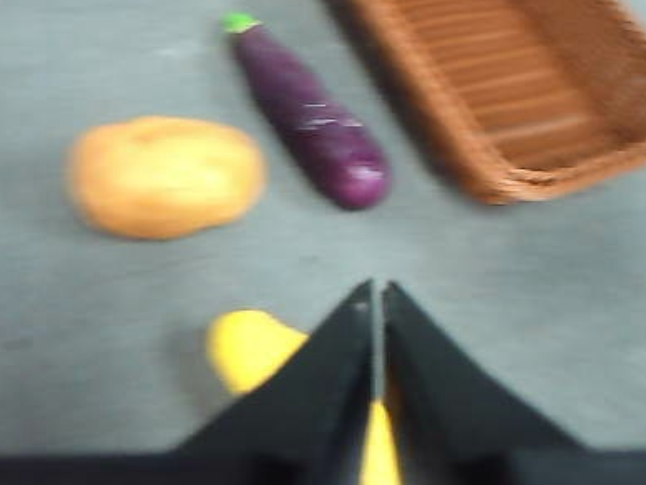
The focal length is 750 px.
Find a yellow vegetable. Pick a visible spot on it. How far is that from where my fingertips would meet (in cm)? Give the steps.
Where the fingertips would meet: at (377, 306), depth ≈ 13.3 cm
Yellow vegetable: at (145, 176), depth ≈ 35.2 cm
Ahead = object depth − fingertip depth = 35.2 − 13.3 = 21.9 cm
Right of the fingertips ≈ -10.8 cm
Down from the fingertips ≈ -1.6 cm
Distance = √(ahead² + right² + down²) = √(21.9² + (-10.8)² + (-1.6)²) = 24.5 cm
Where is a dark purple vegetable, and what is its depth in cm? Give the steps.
Pixel: (334, 148)
Edges: (277, 129), (326, 89)
Apparent size = √((326 − 277)² + (129 − 89)²) = 63 px
True size ≈ 3.6 cm
Depth = focal length × true size ÷ apparent size = 750 × 3.6 ÷ 63 = 42.9 cm
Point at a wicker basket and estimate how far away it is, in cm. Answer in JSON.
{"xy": [543, 93], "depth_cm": 54.1}
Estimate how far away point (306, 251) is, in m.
0.410
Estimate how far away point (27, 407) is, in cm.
32.2
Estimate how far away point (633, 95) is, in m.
0.521
